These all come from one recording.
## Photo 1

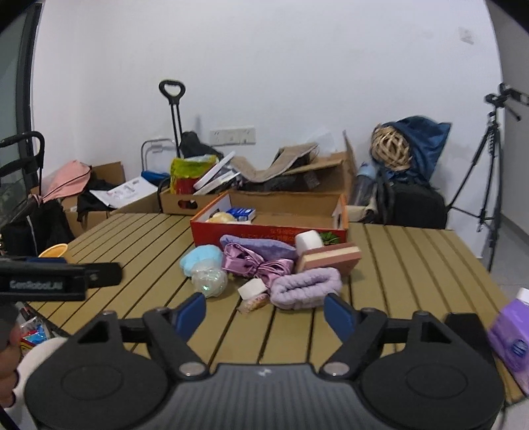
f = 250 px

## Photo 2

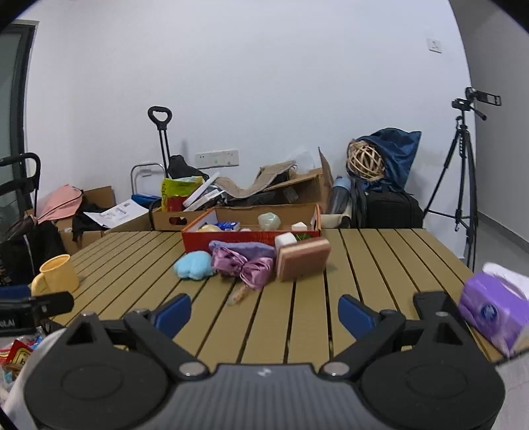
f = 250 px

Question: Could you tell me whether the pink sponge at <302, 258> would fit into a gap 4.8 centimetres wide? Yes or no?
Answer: no

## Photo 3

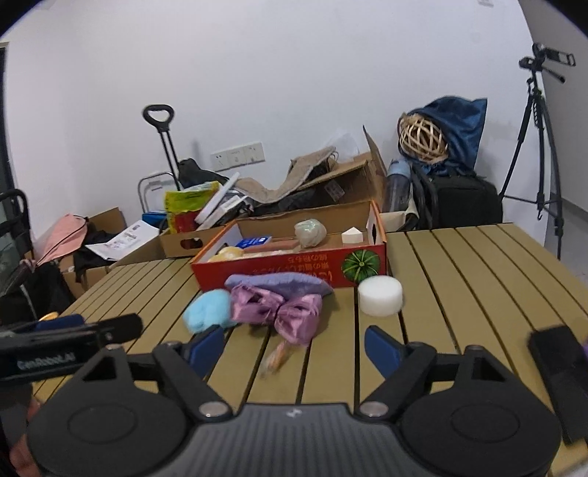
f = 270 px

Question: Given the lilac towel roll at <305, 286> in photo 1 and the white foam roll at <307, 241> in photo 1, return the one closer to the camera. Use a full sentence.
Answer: Looking at the lilac towel roll at <305, 286> in photo 1 and the white foam roll at <307, 241> in photo 1, the camera sits closer to the lilac towel roll.

